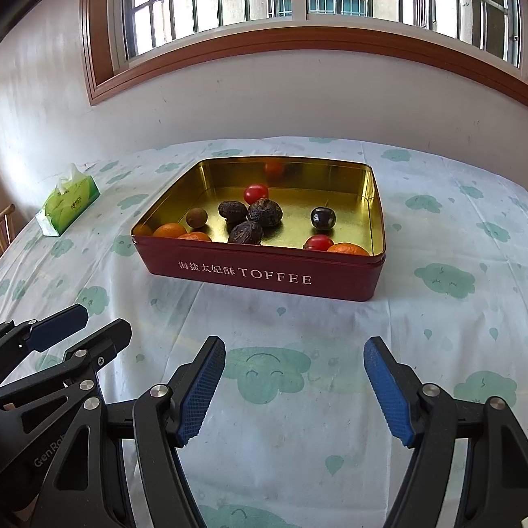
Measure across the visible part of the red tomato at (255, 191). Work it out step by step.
Real size ≈ 3.1 cm
Opposite edges: (243, 197), (267, 187)
Apparent size = √((267 - 243)² + (197 - 187)²) = 26 px
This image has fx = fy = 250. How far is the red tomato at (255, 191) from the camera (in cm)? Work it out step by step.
Distance = focal length · real size / apparent size = 250 · 3.1 / 26 = 29.8 cm
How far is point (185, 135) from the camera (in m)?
0.63
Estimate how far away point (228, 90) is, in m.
0.52
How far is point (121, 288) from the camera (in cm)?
22.3
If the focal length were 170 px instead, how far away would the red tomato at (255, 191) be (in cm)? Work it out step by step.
Distance = focal length · real size / apparent size = 170 · 3.1 / 26 = 20.3 cm
